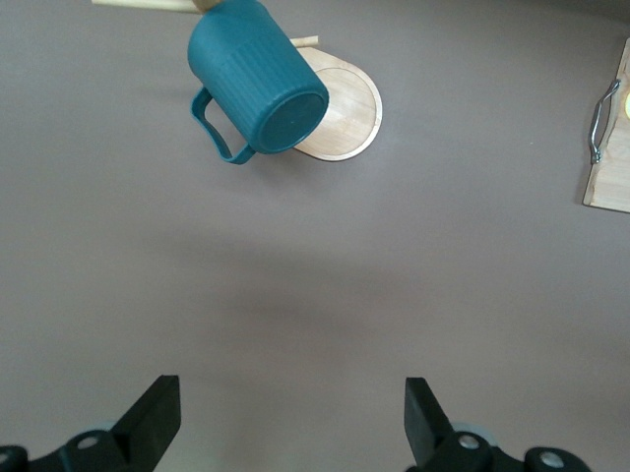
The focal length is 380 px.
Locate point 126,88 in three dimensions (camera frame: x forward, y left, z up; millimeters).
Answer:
(531, 269, 213)

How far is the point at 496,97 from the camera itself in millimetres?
536

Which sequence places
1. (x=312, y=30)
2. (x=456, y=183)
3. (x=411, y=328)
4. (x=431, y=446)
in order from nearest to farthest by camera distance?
(x=431, y=446) < (x=312, y=30) < (x=456, y=183) < (x=411, y=328)

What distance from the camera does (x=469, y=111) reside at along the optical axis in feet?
1.767

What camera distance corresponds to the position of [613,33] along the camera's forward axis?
522mm

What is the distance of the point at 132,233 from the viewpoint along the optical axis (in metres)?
0.566

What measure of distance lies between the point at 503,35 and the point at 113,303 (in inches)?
27.13

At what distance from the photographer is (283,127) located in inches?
12.36

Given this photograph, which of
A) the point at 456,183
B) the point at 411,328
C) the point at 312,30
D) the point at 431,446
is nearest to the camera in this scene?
the point at 431,446

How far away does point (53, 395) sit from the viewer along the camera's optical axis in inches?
24.05

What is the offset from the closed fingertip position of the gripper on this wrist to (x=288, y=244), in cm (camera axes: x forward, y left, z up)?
(40.5, 3.3, 5.6)

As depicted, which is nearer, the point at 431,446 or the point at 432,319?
the point at 431,446

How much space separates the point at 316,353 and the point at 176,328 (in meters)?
0.221

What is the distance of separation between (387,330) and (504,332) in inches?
7.26

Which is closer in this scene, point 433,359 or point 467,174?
point 467,174

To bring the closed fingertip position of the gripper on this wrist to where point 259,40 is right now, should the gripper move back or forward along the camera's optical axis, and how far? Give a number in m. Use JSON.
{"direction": "forward", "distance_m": 0.123}

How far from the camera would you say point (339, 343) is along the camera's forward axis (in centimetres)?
59.7

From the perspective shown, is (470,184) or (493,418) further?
(493,418)

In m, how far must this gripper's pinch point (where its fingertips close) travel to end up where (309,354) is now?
0.451

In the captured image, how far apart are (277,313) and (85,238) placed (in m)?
0.309

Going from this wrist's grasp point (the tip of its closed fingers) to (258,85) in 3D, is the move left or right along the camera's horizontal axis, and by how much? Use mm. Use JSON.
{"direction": "left", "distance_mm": 34}

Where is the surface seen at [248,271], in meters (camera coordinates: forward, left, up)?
(0.577, 0.105, -0.048)

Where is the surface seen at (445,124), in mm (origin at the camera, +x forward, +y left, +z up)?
(542, -182, 165)

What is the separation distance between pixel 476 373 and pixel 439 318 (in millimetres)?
114

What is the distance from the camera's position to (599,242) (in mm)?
570

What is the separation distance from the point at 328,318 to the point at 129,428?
486mm

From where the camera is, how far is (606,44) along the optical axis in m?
0.524
